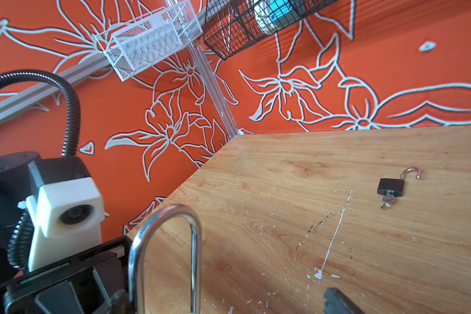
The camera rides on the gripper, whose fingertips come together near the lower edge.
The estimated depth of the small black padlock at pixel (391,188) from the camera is 0.334 metres.
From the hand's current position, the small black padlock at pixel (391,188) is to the right.
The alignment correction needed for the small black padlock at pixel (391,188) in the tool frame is 0.265 metres to the right and 0.075 metres down.
